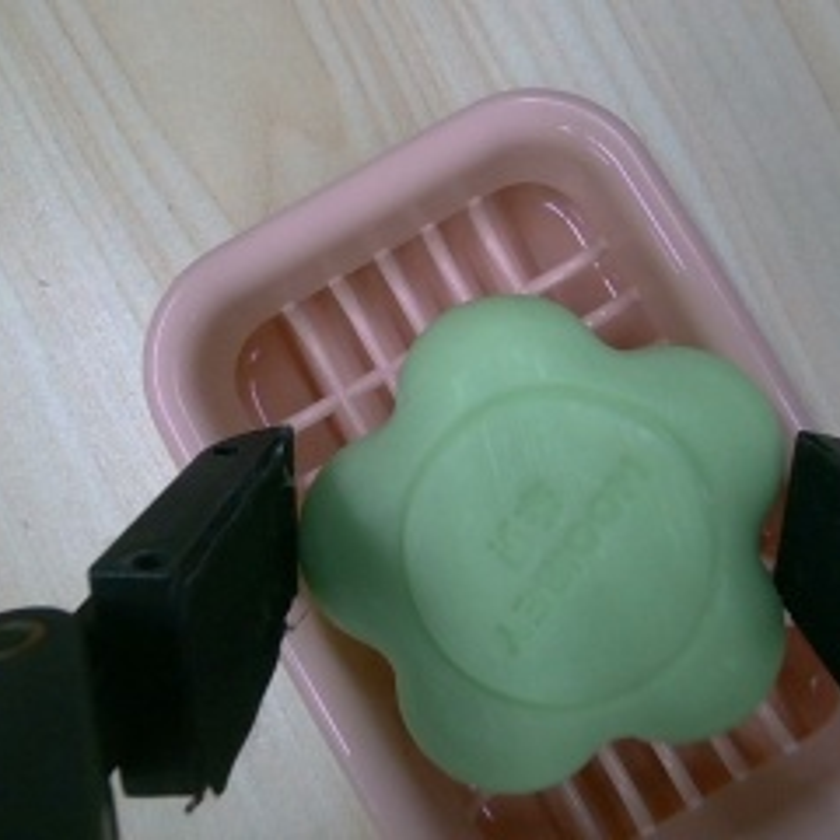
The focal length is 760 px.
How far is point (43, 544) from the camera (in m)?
0.15
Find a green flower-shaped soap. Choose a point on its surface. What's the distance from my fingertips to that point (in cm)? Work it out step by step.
Where the fingertips would meet: at (524, 463), depth ≈ 11.2 cm
Green flower-shaped soap: at (530, 526), depth ≈ 9.2 cm
Forward = object depth - fingertip depth = 9.2 - 11.2 = -2.0 cm
Right of the fingertips ≈ -0.1 cm
Down from the fingertips ≈ 0.6 cm
Total distance = √(forward² + right² + down²) = √((-2.0)² + (-0.1)² + 0.6²) = 2.1 cm
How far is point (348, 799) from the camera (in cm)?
14.3
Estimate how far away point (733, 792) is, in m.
0.12
